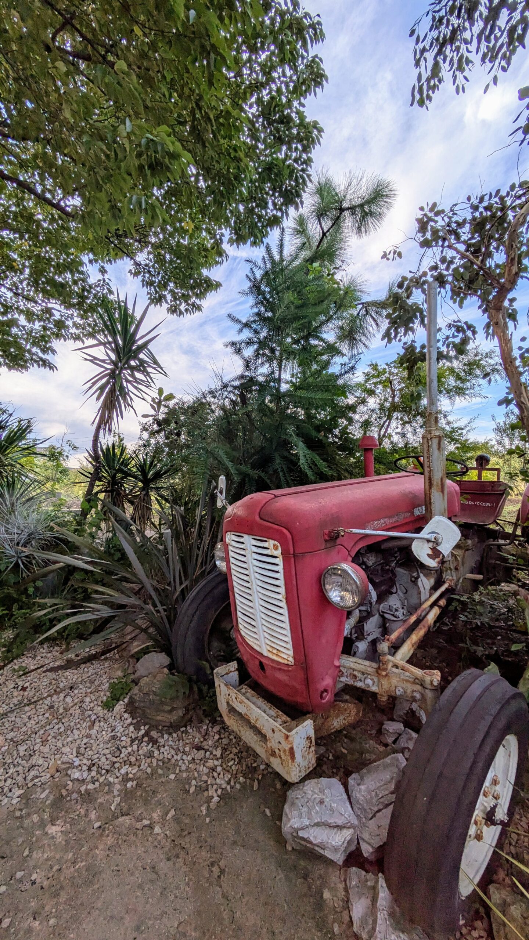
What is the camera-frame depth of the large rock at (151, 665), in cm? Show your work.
Edges: (133, 677), (170, 661)
True size across the line of sight ~ 28.1 cm
Size in the image = sqrt((170 - 133)**2 + (677 - 661)**2) = 40 px
Focal length ~ 360 px
Distance from the camera = focal length * true size / size in the image = 360 * 28.1 / 40 = 252.9 cm
